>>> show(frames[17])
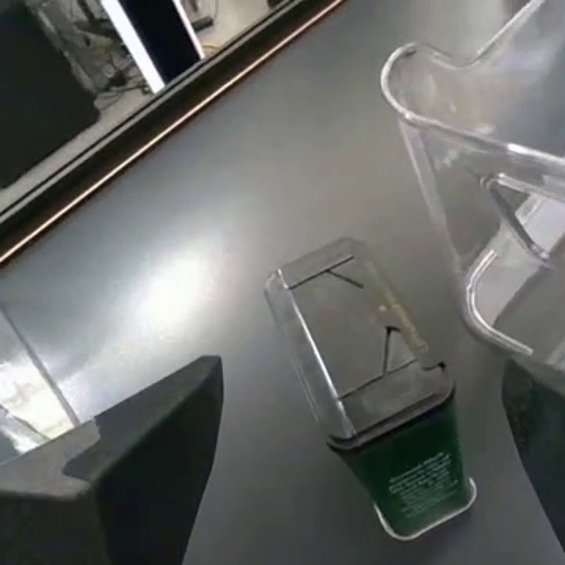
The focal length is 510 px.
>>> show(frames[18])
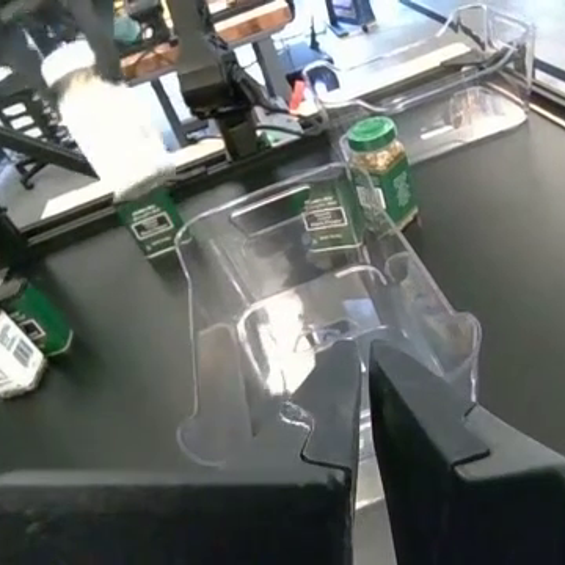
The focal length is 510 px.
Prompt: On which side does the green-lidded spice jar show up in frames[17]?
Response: right

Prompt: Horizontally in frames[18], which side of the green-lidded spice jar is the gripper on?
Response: right

